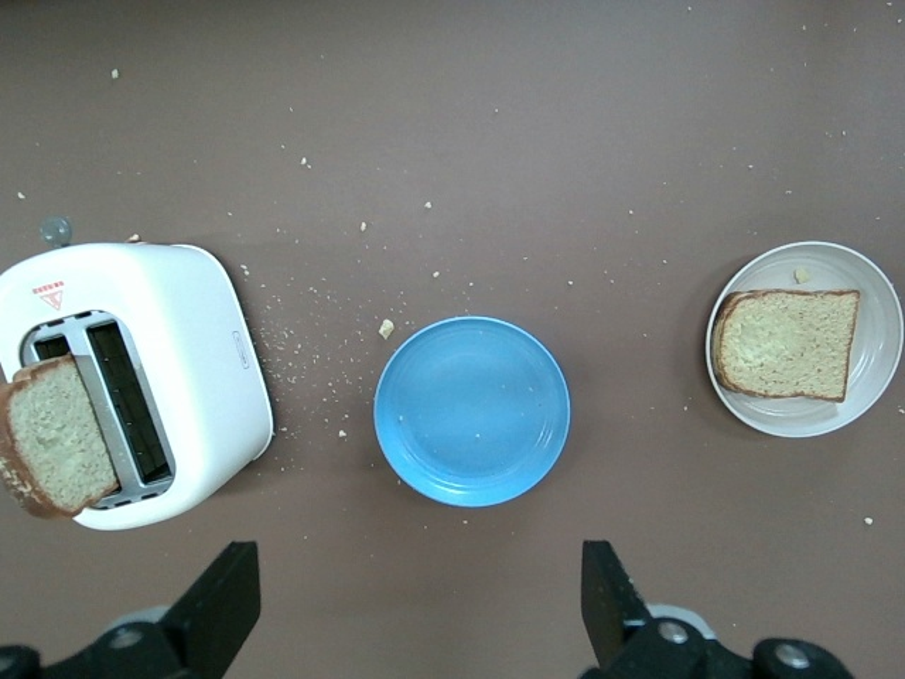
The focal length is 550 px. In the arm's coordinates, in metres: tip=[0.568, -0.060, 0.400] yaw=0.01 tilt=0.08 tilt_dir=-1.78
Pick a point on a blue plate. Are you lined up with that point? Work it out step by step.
Blue plate: at (473, 395)
Going straight down, the gripper lands at: (453, 343)
Error right in the picture: about 0.019 m
Error up in the picture: about -0.055 m
Picture right, in the arm's axes = (cos(yaw), sin(yaw)) = (cos(0.01), sin(0.01)) = (1.000, 0.010)
Picture up, in the arm's axes = (-sin(yaw), cos(yaw)) = (-0.010, 1.000)
Move = error right * picture right + error up * picture up = 0.019 * (1.000, 0.010) + (-0.055) * (-0.010, 1.000) = (0.020, -0.055) m
New position = tip + move = (0.568, -0.060) + (0.020, -0.055) = (0.588, -0.115) m
Length of the move = sqrt(0.020^2 + (-0.055)^2) = 0.059 m
Lined up (within 0.02 m)? 0.059 >= 0.02, so no
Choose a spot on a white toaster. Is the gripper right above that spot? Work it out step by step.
White toaster: at (149, 321)
Going straight down, the gripper lands at: (453, 343)
Error right in the picture: about -0.223 m
Error up in the picture: about 0.043 m
Picture right, in the arm's axes = (cos(yaw), sin(yaw)) = (cos(0.01), sin(0.01)) = (1.000, 0.010)
Picture up, in the arm's axes = (-sin(yaw), cos(yaw)) = (-0.010, 1.000)
Move = error right * picture right + error up * picture up = -0.223 * (1.000, 0.010) + 0.043 * (-0.010, 1.000) = (-0.223, 0.041) m
New position = tip + move = (0.568, -0.060) + (-0.223, 0.041) = (0.345, -0.019) m
Length of the move = sqrt((-0.223)^2 + 0.041^2) = 0.227 m
Lined up (within 0.02 m)? 0.227 >= 0.02, so no
